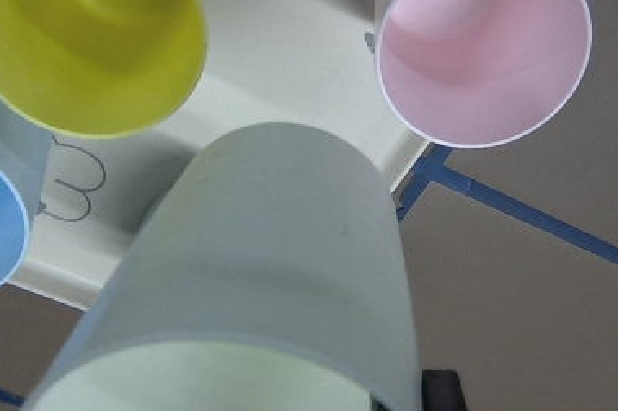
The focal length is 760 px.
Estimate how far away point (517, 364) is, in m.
0.454
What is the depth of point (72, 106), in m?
0.261
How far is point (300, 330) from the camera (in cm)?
13.0
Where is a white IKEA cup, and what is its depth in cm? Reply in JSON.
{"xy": [232, 357], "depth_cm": 19.4}
